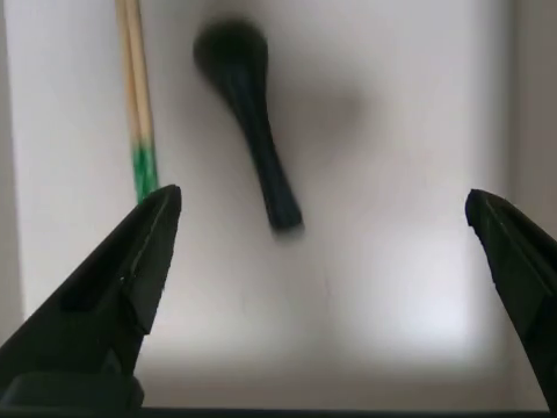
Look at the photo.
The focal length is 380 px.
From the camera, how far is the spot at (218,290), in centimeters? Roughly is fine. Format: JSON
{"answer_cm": 26}
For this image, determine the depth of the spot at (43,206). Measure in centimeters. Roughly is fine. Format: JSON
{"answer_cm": 26}
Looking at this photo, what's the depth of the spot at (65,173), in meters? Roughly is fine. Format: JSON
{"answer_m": 0.26}
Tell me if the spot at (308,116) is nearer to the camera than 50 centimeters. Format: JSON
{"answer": true}
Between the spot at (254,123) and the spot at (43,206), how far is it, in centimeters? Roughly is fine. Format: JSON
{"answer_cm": 15}
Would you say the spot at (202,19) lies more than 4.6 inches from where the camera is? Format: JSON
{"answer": true}
